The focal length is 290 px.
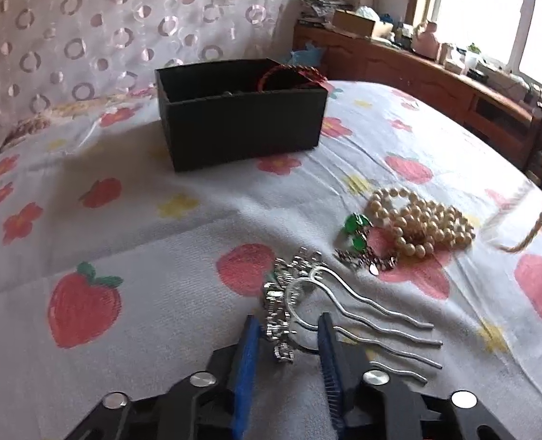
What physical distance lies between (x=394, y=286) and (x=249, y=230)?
91mm

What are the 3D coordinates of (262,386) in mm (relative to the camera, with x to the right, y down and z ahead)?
(-4, 70, 109)

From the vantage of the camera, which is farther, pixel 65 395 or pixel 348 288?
pixel 348 288

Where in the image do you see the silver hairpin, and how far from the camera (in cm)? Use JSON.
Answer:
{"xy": [337, 308], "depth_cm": 13.9}

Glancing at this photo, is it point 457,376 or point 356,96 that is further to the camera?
point 356,96

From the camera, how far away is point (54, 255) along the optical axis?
152 millimetres

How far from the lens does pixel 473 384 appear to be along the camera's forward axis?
105 millimetres

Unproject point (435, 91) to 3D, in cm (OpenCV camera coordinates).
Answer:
(79.4, -66.3, 118.4)

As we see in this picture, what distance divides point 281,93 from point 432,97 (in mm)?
1382

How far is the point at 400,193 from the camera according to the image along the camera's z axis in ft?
0.694

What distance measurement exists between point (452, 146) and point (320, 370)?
12.85 inches

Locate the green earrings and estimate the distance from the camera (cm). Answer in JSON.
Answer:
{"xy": [356, 231], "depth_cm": 17.4}

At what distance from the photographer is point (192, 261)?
15.7 cm

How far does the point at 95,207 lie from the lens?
18.7cm

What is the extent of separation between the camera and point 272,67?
0.966ft

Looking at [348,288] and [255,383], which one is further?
[348,288]

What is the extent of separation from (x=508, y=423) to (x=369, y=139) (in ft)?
0.908

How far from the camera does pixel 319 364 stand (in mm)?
117

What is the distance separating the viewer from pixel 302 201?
20.0cm
